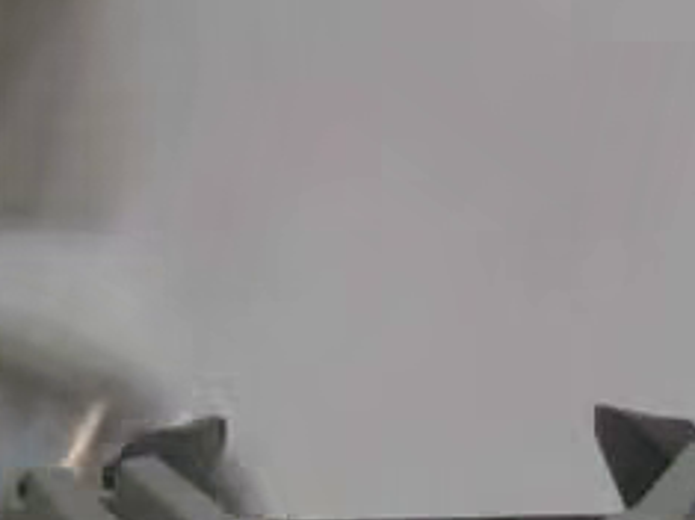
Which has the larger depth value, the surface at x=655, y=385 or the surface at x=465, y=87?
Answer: The surface at x=465, y=87 lies farther out.
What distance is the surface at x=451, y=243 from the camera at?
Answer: Close to 0.569 metres.
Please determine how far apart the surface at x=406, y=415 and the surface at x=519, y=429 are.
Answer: Roughly 0.072 metres.
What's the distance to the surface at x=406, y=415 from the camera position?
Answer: The depth is 0.579 metres.
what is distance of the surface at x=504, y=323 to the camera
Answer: Looks like 0.550 metres.
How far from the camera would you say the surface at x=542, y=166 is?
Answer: Around 0.542 metres.
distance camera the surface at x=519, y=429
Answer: Roughly 0.539 metres from the viewpoint.
